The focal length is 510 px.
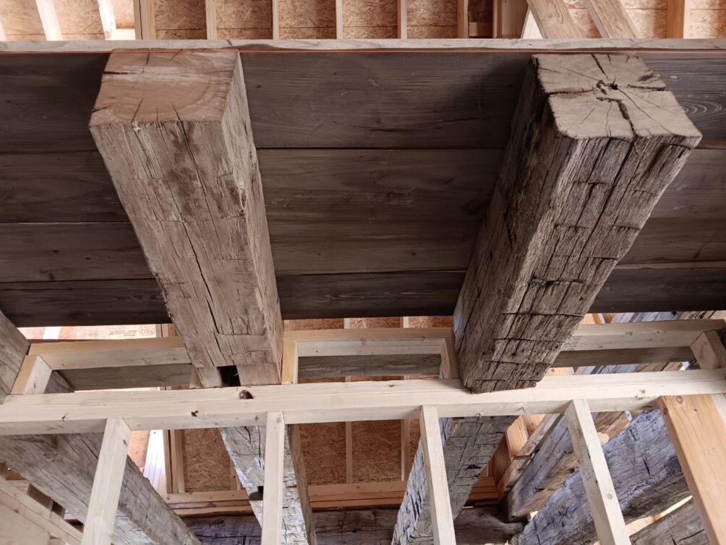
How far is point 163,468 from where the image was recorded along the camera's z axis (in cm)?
435

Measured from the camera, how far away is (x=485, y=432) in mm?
1901

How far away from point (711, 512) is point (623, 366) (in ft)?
3.12

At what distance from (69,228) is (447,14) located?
2.69 metres

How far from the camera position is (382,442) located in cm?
446

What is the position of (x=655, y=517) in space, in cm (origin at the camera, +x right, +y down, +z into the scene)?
(286, 239, 502)

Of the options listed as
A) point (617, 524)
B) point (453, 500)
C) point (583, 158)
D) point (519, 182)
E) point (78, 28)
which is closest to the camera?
point (583, 158)

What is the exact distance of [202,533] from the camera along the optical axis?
383 centimetres

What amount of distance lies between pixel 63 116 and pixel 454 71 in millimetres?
786

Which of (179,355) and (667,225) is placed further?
(179,355)

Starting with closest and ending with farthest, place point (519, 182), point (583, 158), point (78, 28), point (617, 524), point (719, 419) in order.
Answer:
1. point (583, 158)
2. point (519, 182)
3. point (617, 524)
4. point (719, 419)
5. point (78, 28)

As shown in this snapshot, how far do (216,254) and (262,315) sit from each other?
0.25 meters

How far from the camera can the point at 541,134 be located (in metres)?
0.89

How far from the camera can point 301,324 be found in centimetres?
394

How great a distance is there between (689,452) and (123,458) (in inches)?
65.2

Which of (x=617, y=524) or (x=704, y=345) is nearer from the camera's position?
(x=617, y=524)

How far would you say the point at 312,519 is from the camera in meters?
2.83

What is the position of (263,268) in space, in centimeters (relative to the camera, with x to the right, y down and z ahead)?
(-24, -1, 122)

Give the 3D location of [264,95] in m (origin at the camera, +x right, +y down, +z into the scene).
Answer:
(-0.19, -0.34, 1.00)

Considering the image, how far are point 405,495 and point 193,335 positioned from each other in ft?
5.81

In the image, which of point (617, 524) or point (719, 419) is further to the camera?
point (719, 419)

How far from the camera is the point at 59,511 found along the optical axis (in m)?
2.57

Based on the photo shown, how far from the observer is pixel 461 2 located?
2989mm
